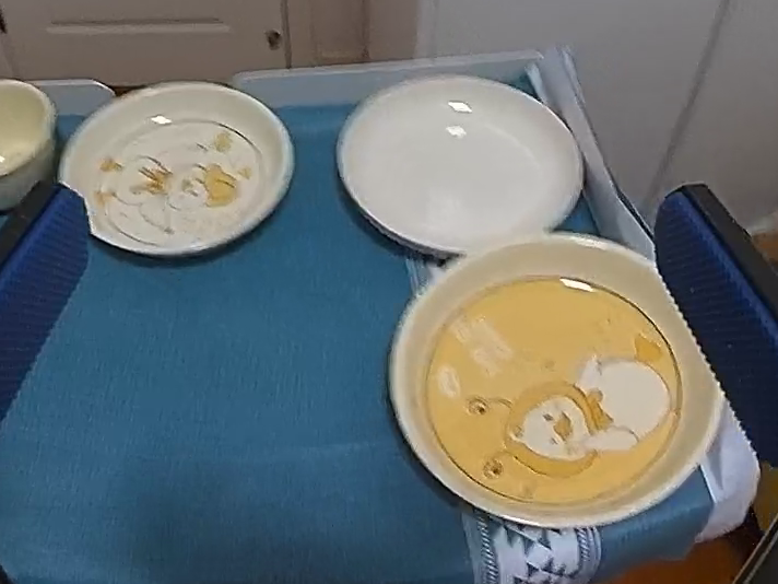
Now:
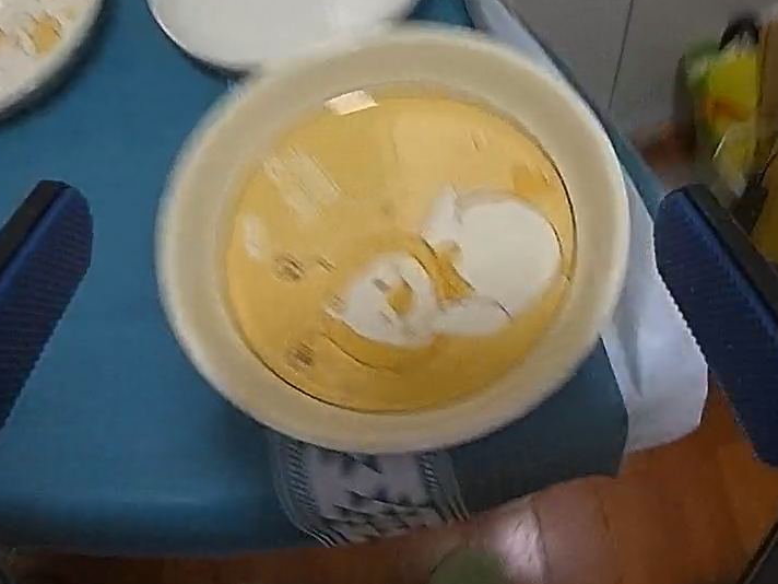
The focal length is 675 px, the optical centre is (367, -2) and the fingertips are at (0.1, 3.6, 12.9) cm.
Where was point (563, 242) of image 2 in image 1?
[672, 391]
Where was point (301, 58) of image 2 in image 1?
[481, 248]
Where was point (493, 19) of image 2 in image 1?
[627, 233]
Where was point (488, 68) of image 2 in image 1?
[623, 269]
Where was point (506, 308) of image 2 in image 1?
[636, 434]
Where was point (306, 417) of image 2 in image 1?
[509, 507]
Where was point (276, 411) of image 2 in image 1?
[491, 504]
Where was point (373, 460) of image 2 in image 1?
[546, 538]
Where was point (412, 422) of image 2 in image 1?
[574, 510]
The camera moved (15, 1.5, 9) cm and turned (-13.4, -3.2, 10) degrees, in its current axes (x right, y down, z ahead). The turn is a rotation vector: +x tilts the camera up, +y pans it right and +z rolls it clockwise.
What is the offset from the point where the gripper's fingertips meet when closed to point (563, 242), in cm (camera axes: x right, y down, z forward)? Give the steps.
Same point in image 1: (672, 391)
Lens distortion: too large to triangulate
Depth ≈ 26.6 cm
Right of the camera ≈ 8.4 cm
Down from the camera ≈ 10.4 cm
From the fingertips = (right, down, depth) - fingertips = (8.4, 10.4, 26.6) - (0.1, 3.6, 12.9) = (8.3, 6.8, 13.7) cm
Would the fingertips close on that exact spot? no
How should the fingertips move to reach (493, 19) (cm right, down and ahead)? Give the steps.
Same point in image 1: (627, 233)
Lens distortion: too large to triangulate
Depth ≈ 32.6 cm
Right of the camera = (x - centre x) * depth / focal length = (493 - 367) * 32.6 / 675 = 6.1 cm
Down from the camera = (y - centre y) * depth / focal length = (19 - (-2)) * 32.6 / 675 = 1.0 cm
From the fingertips = (right, down, depth) - fingertips = (6.1, 1.0, 32.6) - (0.1, 3.6, 12.9) = (6.0, -2.6, 19.7) cm
Would the fingertips close on that exact spot? no
